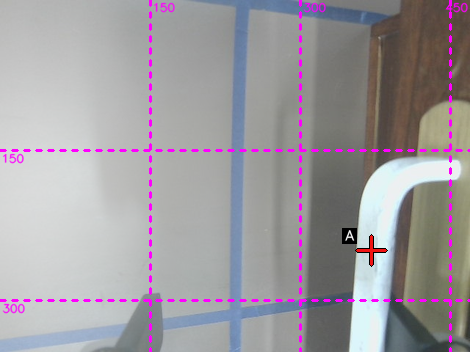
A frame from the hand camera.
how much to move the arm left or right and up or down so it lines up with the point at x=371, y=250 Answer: 39mm to the right and 33mm up
